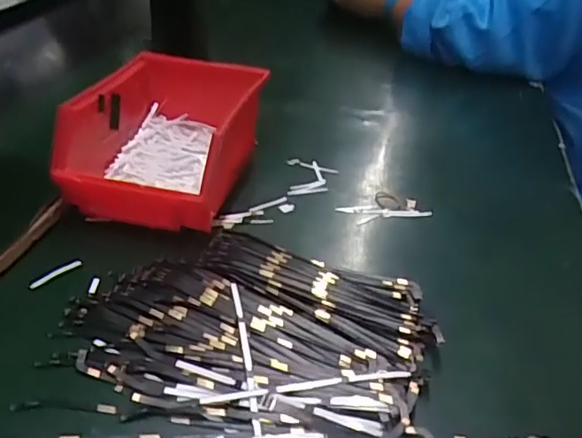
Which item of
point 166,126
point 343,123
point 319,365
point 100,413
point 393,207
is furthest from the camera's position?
point 343,123

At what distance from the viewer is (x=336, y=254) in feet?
1.211

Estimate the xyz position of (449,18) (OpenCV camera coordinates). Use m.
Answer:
(0.184, -0.233, 0.660)

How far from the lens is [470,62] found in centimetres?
65.3

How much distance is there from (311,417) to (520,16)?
0.534 metres

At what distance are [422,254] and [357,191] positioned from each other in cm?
8.5

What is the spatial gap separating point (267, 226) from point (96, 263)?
114mm

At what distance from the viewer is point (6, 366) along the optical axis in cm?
27.7

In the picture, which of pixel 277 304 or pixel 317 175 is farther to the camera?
pixel 317 175

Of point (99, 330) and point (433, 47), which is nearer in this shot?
point (99, 330)

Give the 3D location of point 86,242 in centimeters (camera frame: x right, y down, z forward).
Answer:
(-13.4, 1.5, 37.0)

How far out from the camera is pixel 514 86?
25.63 inches

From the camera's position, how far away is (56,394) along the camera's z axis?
10.43 inches

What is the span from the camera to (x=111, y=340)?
29.4 cm

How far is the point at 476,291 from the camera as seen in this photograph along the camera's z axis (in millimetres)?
354

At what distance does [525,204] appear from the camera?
459mm

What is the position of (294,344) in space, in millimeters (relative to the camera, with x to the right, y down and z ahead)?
(2, 65, 297)

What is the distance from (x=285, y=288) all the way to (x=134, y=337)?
0.296ft

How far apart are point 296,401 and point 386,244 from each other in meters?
0.146

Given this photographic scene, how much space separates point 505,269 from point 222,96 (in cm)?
25.2

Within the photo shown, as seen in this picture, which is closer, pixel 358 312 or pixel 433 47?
pixel 358 312

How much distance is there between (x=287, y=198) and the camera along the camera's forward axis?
422 mm

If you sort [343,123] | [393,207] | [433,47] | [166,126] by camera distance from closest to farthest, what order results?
[393,207] → [166,126] → [343,123] → [433,47]
